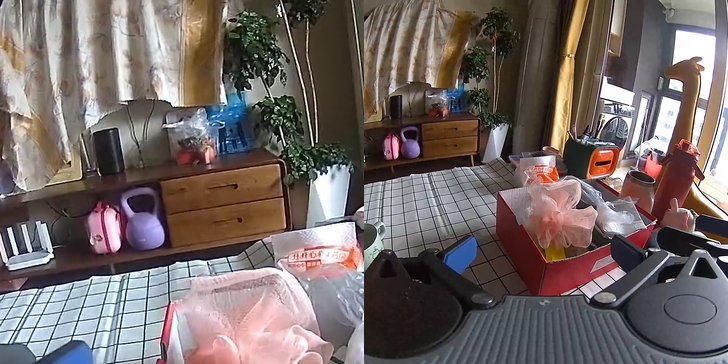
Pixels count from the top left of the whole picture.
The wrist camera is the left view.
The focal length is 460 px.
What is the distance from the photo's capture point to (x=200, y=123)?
1894mm

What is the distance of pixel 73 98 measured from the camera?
6.499 feet

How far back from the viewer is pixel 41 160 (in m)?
2.048

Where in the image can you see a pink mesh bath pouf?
(253, 343)

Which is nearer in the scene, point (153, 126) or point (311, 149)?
point (311, 149)

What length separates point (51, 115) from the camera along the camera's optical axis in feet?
6.505

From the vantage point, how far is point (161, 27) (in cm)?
193.9

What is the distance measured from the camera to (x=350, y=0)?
1.717 m

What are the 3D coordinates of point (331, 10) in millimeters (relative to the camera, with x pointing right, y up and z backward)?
(629, 773, -1831)

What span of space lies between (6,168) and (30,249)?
0.411m

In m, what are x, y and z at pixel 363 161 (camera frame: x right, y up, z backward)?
(0.781, 0.103, -1.868)

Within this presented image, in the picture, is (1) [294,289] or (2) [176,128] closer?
(1) [294,289]

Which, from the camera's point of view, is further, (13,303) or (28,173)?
(28,173)

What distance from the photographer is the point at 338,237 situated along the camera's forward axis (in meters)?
0.586

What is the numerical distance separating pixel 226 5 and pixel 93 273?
1.360m

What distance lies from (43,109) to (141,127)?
0.467 m

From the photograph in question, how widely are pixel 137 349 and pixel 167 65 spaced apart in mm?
1568

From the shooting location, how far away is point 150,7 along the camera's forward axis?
1.904m
